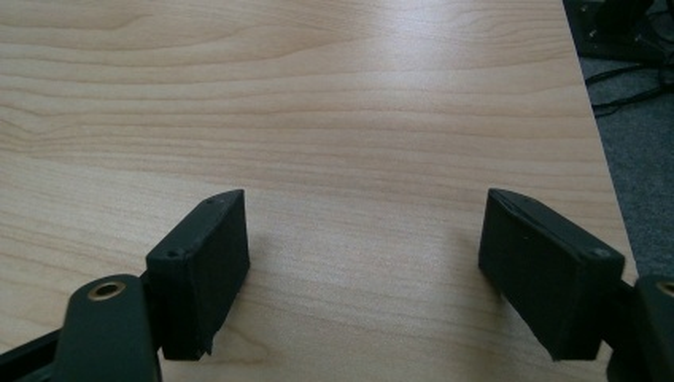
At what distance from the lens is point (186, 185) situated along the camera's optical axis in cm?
11.8

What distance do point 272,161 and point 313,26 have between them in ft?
0.249

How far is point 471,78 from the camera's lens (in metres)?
0.141

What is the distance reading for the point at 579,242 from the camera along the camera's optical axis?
0.063 meters

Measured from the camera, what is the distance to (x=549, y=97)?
0.136 m

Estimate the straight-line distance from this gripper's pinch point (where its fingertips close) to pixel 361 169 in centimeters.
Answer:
1.6

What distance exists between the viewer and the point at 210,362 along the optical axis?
0.300 feet

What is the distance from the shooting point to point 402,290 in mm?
100

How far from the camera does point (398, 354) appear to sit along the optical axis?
92mm

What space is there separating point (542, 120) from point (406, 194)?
0.064 meters

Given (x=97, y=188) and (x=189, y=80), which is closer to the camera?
(x=97, y=188)

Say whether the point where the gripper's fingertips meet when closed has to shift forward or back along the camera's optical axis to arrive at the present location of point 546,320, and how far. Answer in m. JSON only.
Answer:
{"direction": "back", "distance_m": 0.044}

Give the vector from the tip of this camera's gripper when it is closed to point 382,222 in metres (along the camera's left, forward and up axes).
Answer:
(-0.006, -0.001, -0.003)

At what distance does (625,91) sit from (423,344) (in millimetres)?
1374

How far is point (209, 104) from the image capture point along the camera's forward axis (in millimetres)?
136

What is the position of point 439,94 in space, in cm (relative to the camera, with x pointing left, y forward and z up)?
(-4.1, 13.7, 3.8)

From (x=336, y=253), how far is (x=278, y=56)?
92mm

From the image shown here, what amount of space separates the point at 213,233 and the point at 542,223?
0.067 m

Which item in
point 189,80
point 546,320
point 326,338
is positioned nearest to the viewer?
point 546,320

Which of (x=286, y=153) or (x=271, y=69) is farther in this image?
(x=271, y=69)

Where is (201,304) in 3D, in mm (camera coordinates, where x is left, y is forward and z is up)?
(25, 65, -21)

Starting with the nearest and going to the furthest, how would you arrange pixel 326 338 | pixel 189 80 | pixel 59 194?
pixel 326 338 → pixel 59 194 → pixel 189 80

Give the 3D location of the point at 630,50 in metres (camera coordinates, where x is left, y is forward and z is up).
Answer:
(-0.958, 1.119, 0.458)

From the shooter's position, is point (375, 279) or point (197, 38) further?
point (197, 38)

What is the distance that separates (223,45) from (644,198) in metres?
1.138

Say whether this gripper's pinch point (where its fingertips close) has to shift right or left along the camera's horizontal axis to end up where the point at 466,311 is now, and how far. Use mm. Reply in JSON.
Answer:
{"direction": "right", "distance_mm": 28}

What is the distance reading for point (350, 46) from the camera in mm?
151
